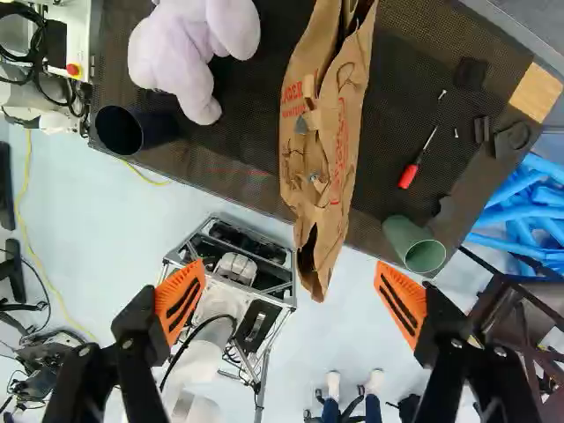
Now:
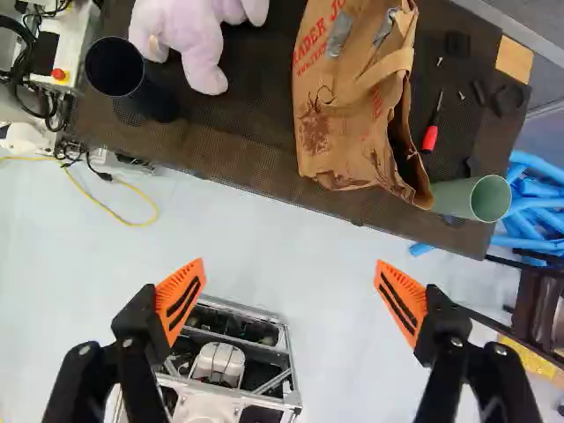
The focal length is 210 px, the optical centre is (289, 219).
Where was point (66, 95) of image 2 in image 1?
[83, 84]
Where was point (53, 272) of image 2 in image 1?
[93, 215]
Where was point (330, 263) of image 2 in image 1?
hidden
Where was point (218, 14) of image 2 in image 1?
[206, 57]
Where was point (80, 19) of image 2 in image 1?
[84, 7]
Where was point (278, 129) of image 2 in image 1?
[266, 155]
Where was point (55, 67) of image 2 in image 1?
[69, 62]
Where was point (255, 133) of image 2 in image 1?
[245, 156]
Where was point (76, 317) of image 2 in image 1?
[115, 250]
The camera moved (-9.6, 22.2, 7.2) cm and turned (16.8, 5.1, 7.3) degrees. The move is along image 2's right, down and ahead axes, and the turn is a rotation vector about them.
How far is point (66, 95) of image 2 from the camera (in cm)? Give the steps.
Match in image 1: (83, 84)
Lens distortion: too large to triangulate
Estimated depth ≈ 60.2 cm
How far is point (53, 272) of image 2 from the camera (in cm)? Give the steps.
Match in image 1: (93, 215)
Lens distortion: too large to triangulate
Estimated depth ≈ 104.4 cm
